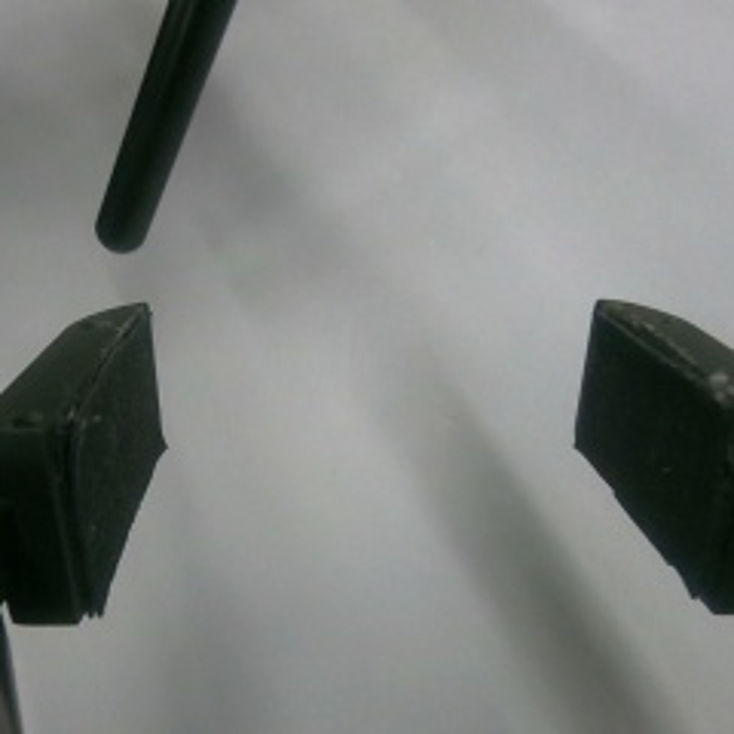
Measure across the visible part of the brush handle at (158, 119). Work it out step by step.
Actual size ≈ 1.1 cm
Opposite edges: (133, 110), (184, 130)
Size in the image = sqrt((184 - 133)^2 + (130 - 110)^2) = 55 px
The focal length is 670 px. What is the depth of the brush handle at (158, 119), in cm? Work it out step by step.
Distance = focal length * actual size / size in the image = 670 * 1.1 / 55 = 13.4 cm
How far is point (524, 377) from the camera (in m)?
0.153
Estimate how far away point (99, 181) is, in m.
0.214
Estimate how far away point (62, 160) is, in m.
0.223
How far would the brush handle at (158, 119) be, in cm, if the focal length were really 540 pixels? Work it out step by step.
Distance = focal length * actual size / size in the image = 540 * 1.1 / 55 = 10.8 cm
